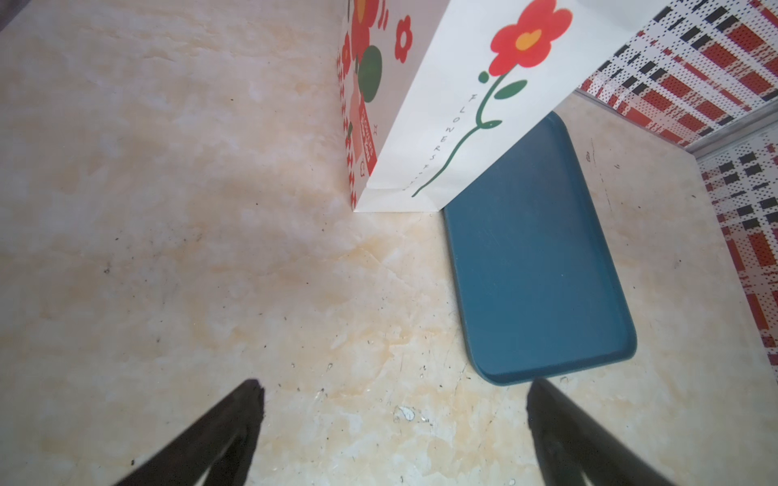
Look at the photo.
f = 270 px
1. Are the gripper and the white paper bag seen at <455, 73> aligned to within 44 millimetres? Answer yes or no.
no
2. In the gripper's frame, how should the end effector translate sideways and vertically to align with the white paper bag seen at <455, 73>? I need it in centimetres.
3.6 to the right, 9.7 up
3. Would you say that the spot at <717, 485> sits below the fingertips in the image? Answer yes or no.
yes
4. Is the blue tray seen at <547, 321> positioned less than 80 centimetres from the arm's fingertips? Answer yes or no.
yes
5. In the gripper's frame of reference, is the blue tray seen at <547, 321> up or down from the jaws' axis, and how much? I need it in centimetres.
14.9 down
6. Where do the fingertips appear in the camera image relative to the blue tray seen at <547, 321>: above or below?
below
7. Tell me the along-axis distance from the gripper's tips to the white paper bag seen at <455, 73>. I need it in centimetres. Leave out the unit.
11.5
